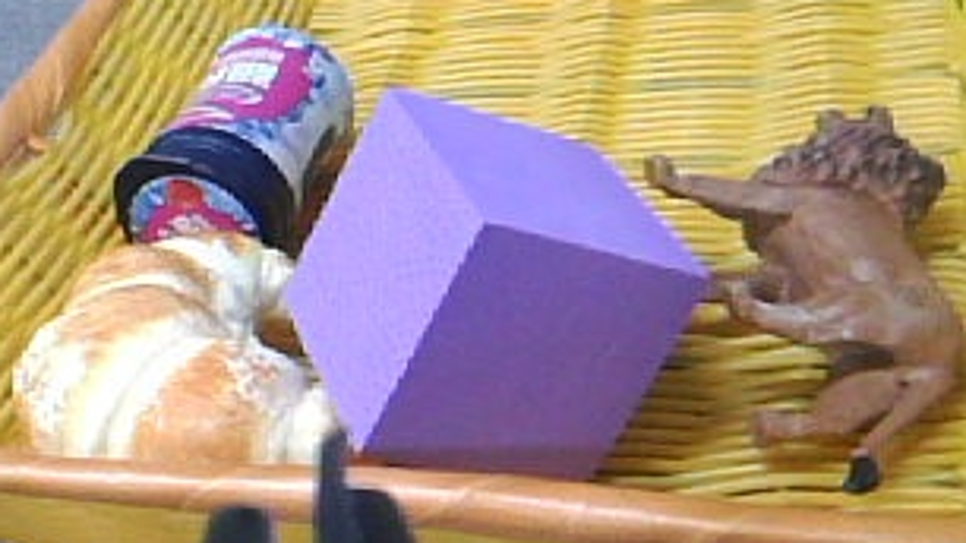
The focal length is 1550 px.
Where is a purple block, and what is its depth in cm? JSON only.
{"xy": [494, 295], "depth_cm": 31.0}
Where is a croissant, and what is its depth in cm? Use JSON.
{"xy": [156, 364], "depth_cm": 33.7}
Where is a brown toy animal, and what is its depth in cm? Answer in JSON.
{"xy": [831, 213], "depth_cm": 36.6}
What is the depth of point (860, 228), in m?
0.362
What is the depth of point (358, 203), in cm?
34.6
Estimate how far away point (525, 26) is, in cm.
53.4
